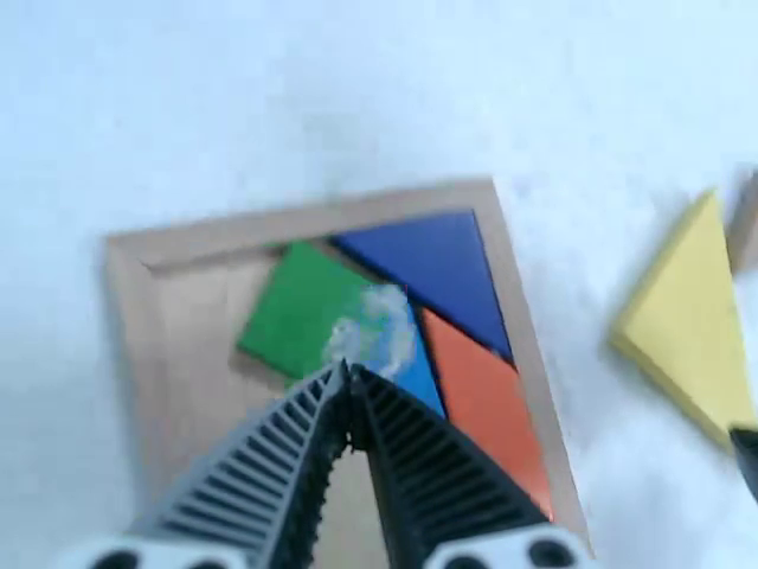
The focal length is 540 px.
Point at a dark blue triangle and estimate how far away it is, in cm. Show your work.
Pixel: (432, 267)
Edges: (420, 305), (478, 222)
Span in the image = sqrt((478 - 420)**2 + (305 - 222)**2) = 101 px
Actual span ~ 3.1 cm
Depth = focal length * actual span / span in the image = 540 * 3.1 / 101 = 16.6 cm
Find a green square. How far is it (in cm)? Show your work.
Pixel: (302, 311)
Edges: (275, 366), (334, 261)
Span in the image = sqrt((334 - 275)**2 + (366 - 261)**2) = 120 px
Actual span ~ 3.3 cm
Depth = focal length * actual span / span in the image = 540 * 3.3 / 120 = 14.8 cm
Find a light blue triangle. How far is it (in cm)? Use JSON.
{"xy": [415, 362], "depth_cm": 15.1}
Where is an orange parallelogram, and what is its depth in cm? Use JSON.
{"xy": [488, 415], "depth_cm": 15.3}
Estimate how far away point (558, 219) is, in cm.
16.7
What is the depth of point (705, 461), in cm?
17.1
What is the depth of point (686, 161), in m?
0.176
